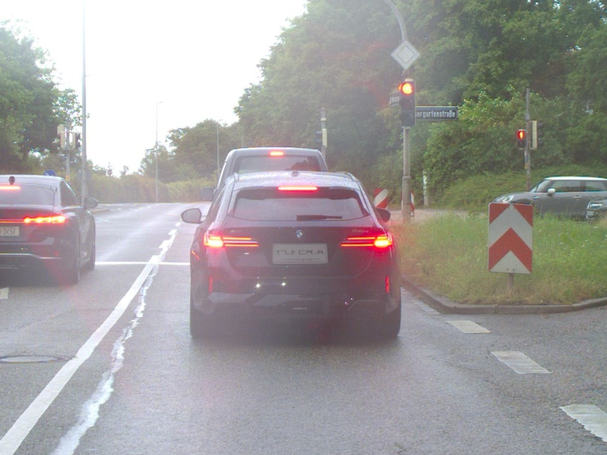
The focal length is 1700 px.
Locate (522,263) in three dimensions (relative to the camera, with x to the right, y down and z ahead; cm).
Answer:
(236, 39, 1831)

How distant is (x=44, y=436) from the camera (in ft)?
32.0

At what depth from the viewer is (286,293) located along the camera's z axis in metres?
14.5

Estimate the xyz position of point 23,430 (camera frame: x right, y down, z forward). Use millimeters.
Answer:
(-1648, 1186, 9970)

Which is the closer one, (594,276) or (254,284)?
(254,284)

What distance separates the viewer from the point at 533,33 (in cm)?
6740

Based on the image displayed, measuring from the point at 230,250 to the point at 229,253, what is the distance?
3 centimetres

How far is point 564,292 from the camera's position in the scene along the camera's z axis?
18.2 m

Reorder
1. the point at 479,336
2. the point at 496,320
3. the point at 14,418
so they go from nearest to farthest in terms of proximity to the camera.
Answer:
the point at 14,418
the point at 479,336
the point at 496,320

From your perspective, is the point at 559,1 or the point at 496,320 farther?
the point at 559,1

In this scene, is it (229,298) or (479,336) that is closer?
(229,298)

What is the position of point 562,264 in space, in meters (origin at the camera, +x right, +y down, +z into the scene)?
(2.87, 0.40, 18.92)

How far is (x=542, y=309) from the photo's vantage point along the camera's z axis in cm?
1797

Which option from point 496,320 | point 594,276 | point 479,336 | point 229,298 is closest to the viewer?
point 229,298

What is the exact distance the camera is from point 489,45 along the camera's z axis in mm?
69379

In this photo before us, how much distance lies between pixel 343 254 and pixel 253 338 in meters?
1.11

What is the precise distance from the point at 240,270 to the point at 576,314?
186 inches

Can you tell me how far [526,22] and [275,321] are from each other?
5458 cm

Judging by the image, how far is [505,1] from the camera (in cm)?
6860

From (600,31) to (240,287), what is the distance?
4803cm

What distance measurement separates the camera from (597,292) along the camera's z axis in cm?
1863

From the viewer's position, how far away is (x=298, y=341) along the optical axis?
15235 mm

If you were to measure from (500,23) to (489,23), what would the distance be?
397 centimetres
